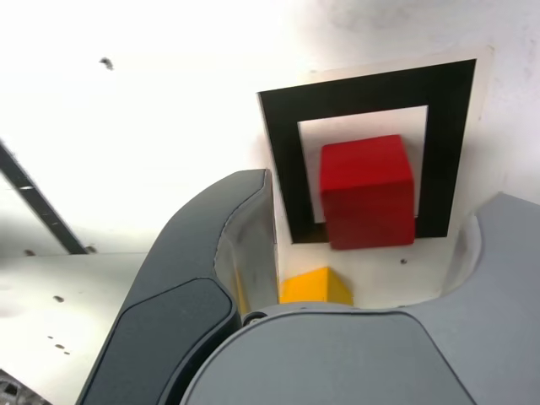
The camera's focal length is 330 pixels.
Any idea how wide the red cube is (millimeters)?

~39mm

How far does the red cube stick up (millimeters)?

~40mm

